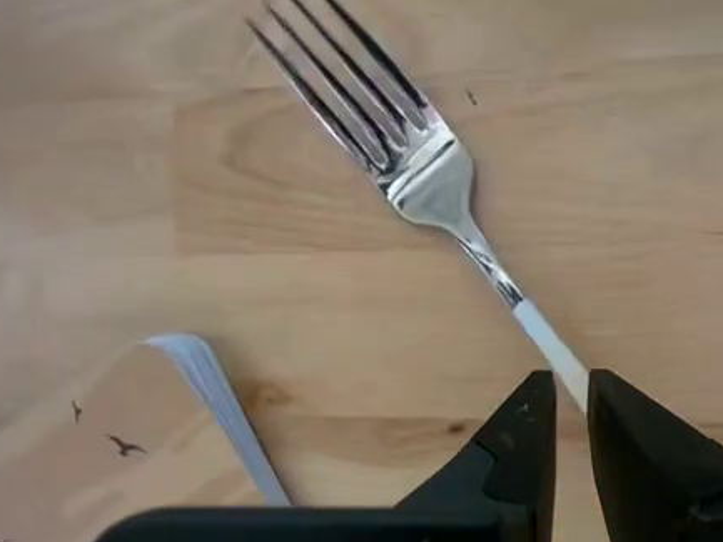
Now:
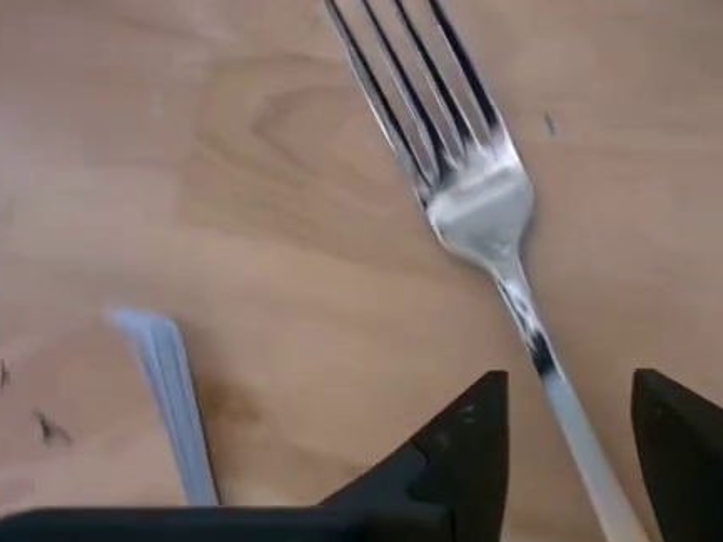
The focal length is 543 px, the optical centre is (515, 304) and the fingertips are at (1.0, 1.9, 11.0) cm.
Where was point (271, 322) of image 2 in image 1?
[280, 319]
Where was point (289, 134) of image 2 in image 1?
[256, 158]
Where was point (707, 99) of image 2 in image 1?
[595, 44]
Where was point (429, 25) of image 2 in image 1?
[348, 38]
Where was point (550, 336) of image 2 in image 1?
[514, 278]
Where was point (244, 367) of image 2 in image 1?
[268, 361]
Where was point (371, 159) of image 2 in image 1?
[331, 163]
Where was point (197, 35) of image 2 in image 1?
[156, 92]
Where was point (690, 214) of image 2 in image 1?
[605, 145]
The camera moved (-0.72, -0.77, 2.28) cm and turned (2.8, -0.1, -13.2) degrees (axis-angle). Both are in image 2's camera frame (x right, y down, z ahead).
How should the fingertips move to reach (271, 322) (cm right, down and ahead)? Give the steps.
In image 1: (280, 319)
Lens distortion: small
Without the rotation = (280, 319) rotated by (-2.8, 0.1, 13.2) degrees = (281, 291)
Shift in y = 291 - 322 = -31 px
Pixels from centre = 291 - 304 = -13 px
Depth = (focal length * move down - pixels from centre * move ahead) / shift = (543 * (-0.77) - (-13) * 2.28) / (-31) = (-418.11 - (-29.64)) / (-31) = -388.47 / (-31) = 12.5 cm
Right of the camera = (x - centre x) * depth / focal length = (271 - 515) * 12.5 / 543 = -5.6 cm
Down from the camera = (y - centre y) * depth / focal length = (322 - 304) * 12.5 / 543 = 0.4 cm
Offset = (right, down, depth) - fingertips = (-5.6, 0.4, 12.5) - (1.0, 1.9, 11.0) = (-6.6, -1.5, 1.5) cm
If I closed now, would that point be between the fingertips? no
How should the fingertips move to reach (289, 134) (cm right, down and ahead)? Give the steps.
In image 1: (256, 158)
Lens distortion: small
Without the rotation = (256, 158) rotated by (-2.8, 0.1, 13.2) degrees = (297, 132)
Shift in x = 297 - 289 = 8 px, too small to triangulate
Depth ≈ 13.1 cm
Right of the camera = (x - centre x) * depth / focal length = (289 - 515) * 13.1 / 543 = -5.5 cm
Down from the camera = (y - centre y) * depth / focal length = (134 - 304) * 13.1 / 543 = -4.1 cm
Offset = (right, down, depth) - fingertips = (-5.5, -4.1, 13.1) - (1.0, 1.9, 11.0) = (-6.5, -6.0, 2.1) cm
If I closed now, would that point be between the fingertips? no
